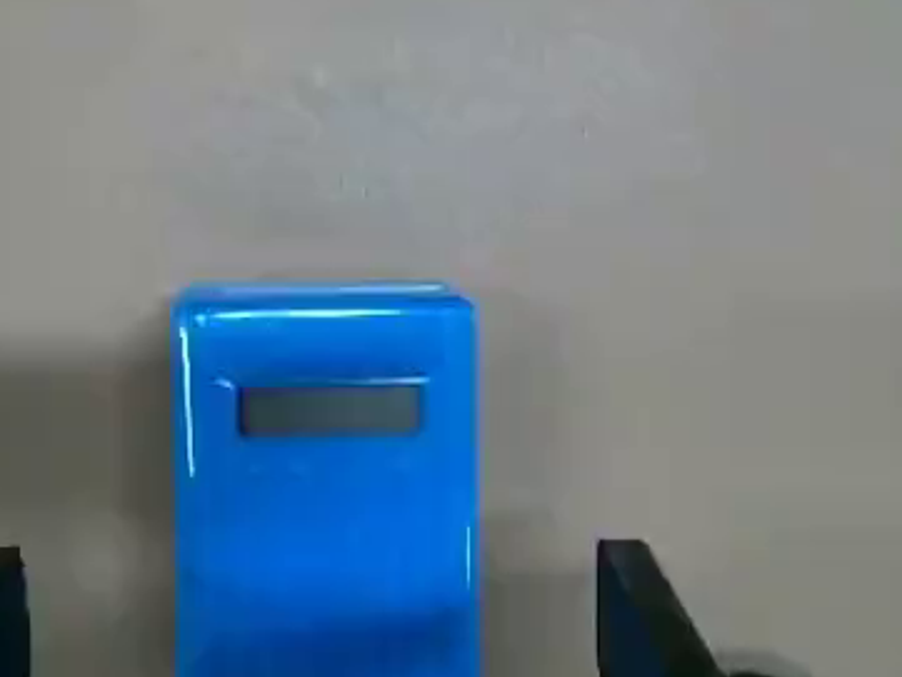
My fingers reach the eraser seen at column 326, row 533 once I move 1 millimeter right, 1 millimeter up and 4 millimeters forward.
